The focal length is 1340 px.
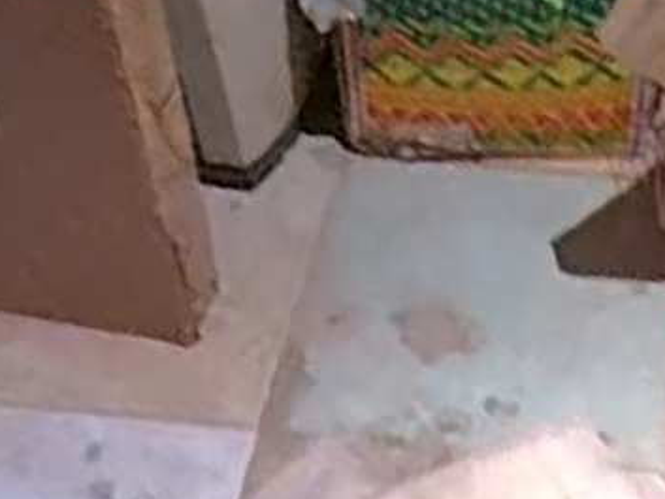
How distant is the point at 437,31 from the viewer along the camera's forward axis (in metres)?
1.374

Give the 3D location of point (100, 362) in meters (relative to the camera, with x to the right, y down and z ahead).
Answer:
(-0.232, 0.114, 1.377)

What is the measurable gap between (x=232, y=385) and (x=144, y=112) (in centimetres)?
31.4

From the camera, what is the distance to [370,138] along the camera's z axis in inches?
59.15

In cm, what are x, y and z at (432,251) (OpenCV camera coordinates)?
(10.6, 0.2, 141.8)

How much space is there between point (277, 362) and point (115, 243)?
202mm

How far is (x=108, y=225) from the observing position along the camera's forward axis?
135.7 cm

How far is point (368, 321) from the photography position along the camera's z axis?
4.507 ft

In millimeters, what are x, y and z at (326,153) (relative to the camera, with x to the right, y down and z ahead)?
(-6, -108, 1510)

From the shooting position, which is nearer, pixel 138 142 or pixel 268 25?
pixel 138 142

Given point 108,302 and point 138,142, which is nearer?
point 138,142

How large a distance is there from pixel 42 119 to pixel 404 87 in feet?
1.241

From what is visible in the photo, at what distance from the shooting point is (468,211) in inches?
56.77

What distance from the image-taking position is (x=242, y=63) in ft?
4.718

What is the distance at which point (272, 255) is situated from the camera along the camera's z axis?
4.741ft

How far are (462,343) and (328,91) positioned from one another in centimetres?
32.5

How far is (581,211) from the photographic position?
1.443 m

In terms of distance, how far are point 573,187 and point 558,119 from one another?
7.8 cm

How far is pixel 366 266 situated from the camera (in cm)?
140.7

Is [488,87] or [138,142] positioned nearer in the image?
[138,142]

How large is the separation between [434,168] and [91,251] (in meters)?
0.376
